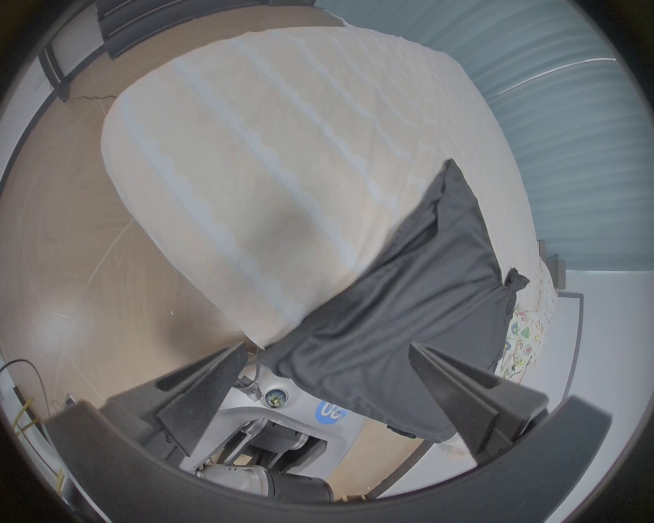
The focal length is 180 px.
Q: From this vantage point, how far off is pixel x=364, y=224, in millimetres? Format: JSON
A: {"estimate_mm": 178}
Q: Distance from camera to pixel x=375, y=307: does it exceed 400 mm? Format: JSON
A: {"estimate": false}
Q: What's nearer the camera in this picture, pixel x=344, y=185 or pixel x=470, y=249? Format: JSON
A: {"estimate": "pixel x=344, y=185"}
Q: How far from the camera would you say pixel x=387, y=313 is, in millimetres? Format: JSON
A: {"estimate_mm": 178}
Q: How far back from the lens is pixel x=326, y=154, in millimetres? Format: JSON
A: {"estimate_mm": 163}
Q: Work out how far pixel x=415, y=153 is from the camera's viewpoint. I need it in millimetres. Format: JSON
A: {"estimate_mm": 213}
